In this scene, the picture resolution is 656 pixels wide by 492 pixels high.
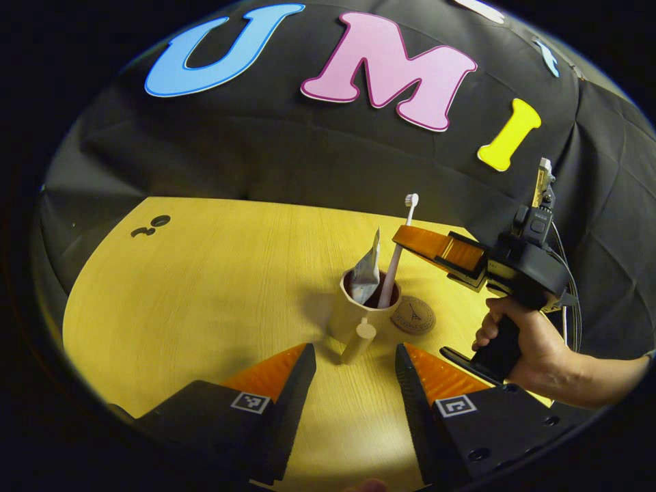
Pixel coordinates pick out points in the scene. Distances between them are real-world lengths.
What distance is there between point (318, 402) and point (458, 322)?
295mm

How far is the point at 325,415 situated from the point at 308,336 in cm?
12.6

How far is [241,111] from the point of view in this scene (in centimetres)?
35.3

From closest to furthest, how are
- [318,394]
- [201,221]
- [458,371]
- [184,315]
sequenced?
[458,371] → [318,394] → [184,315] → [201,221]

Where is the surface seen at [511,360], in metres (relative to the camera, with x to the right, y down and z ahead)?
(0.169, 0.125, 0.124)

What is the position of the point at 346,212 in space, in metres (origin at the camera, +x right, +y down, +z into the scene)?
(0.052, -0.107, 0.612)

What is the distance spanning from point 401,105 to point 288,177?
0.331m

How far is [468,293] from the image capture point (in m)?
0.404

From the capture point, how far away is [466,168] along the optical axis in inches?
19.65

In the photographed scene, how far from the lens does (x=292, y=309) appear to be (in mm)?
311

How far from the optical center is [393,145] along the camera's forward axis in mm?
454

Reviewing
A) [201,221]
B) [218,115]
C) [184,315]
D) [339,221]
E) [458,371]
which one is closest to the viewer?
[458,371]

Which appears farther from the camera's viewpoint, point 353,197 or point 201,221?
point 353,197

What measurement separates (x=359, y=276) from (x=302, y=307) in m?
0.124

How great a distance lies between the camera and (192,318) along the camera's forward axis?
0.837 ft

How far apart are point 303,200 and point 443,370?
1.791 ft

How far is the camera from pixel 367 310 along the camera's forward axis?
0.211m

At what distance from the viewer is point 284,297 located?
0.327 meters

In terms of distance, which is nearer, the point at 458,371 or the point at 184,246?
the point at 458,371

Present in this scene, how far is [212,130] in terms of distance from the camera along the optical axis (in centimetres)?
37.4

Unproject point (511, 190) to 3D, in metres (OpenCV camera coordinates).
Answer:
(0.636, -0.236, 0.550)

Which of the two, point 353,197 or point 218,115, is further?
point 353,197

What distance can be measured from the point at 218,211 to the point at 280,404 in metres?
0.524
